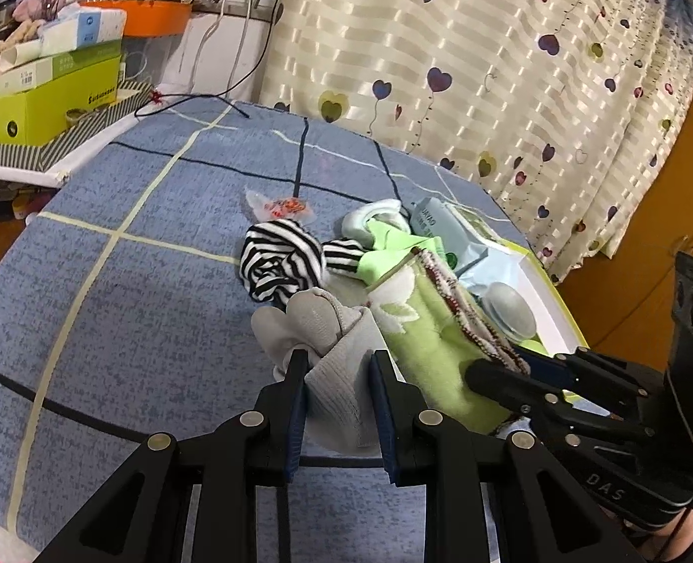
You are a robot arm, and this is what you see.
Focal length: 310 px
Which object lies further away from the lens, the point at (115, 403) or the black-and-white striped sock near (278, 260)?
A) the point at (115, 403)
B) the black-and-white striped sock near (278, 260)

B

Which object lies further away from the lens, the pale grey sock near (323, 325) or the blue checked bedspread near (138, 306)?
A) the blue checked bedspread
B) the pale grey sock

A

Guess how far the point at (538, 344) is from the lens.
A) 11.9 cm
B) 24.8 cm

B

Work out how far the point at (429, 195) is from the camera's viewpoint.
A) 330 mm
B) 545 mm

B

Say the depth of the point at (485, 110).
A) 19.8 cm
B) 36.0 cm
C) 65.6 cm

C

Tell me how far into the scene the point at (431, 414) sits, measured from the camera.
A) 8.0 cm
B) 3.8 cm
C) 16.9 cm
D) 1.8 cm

A

